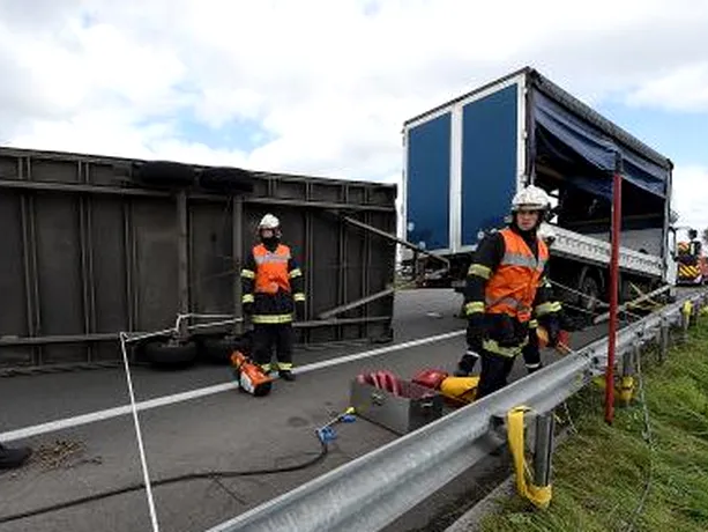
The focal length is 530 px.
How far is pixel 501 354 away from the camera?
3.96 meters

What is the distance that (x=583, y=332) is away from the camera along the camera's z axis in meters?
8.97

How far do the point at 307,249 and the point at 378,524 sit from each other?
541cm

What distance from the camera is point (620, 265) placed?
9.98m

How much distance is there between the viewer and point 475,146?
26.7 feet

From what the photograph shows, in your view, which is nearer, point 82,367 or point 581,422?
point 581,422

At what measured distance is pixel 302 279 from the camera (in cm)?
680

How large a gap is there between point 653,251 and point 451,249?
19.5 ft

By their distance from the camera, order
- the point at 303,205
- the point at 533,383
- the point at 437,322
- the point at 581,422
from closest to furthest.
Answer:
the point at 533,383 → the point at 581,422 → the point at 303,205 → the point at 437,322

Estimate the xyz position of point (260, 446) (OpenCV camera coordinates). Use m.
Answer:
(-0.64, 1.23, 3.60)

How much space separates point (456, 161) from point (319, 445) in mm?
5895

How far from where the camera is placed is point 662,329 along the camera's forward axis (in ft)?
18.4

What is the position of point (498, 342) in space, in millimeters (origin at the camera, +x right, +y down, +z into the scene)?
(1073, 572, 3990)

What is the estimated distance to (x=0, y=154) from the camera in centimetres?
513

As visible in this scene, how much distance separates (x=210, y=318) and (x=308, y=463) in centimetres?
327

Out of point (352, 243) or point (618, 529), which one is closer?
point (618, 529)

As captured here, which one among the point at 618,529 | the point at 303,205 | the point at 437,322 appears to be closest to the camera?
the point at 618,529

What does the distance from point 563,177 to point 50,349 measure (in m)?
9.06

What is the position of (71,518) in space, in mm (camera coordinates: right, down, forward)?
(-1418, 1265, 2626)

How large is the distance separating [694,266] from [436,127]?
880 inches

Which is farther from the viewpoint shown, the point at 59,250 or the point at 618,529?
the point at 59,250

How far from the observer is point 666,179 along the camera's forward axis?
1156 centimetres

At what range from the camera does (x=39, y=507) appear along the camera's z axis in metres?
2.74
